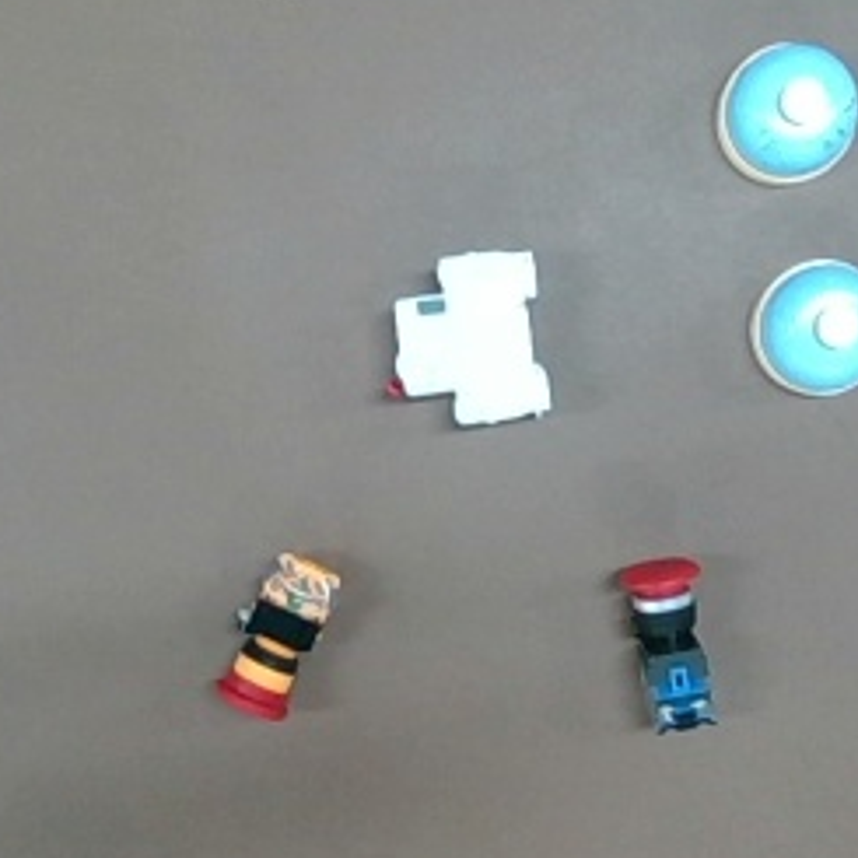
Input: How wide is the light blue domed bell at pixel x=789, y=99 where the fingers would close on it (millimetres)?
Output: 61 millimetres
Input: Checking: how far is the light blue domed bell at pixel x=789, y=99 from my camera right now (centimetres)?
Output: 61 centimetres
